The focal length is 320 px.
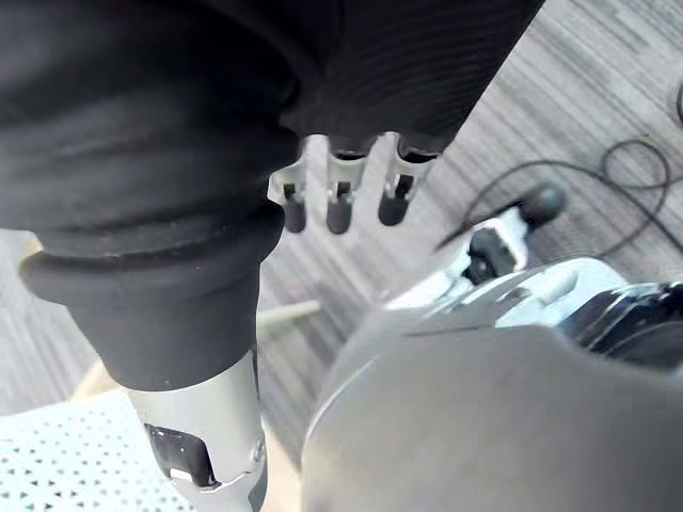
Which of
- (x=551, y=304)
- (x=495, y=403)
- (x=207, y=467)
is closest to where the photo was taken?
(x=207, y=467)

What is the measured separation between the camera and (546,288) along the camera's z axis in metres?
0.142

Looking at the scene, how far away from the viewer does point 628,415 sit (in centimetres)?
7.4

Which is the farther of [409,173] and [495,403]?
[409,173]

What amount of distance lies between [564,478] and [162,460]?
8.7cm

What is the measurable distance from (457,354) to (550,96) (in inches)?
24.07

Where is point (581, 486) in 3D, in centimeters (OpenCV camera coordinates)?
(5.6, 4.9, 7.2)

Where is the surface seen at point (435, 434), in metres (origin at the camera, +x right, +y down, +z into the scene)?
(0.030, 0.048, 0.093)

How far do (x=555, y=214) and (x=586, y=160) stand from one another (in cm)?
9.5

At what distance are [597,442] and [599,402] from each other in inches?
0.42

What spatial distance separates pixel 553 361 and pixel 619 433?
2.5cm

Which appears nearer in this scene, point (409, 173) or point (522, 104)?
point (409, 173)

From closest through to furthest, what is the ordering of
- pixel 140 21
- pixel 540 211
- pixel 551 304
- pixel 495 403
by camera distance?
pixel 140 21 → pixel 495 403 → pixel 551 304 → pixel 540 211

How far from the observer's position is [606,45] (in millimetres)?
504

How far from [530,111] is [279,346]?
0.669 m

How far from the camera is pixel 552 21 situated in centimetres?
53.1

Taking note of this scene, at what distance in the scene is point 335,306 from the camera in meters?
0.690

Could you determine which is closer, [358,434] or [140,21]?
[140,21]

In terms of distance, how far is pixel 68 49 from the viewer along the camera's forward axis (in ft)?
0.105

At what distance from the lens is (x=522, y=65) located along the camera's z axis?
1.802 feet

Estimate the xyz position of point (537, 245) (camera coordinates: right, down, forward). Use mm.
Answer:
(345, -37, 546)

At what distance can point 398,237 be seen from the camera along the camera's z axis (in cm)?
63.5

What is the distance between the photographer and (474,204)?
1.904 feet
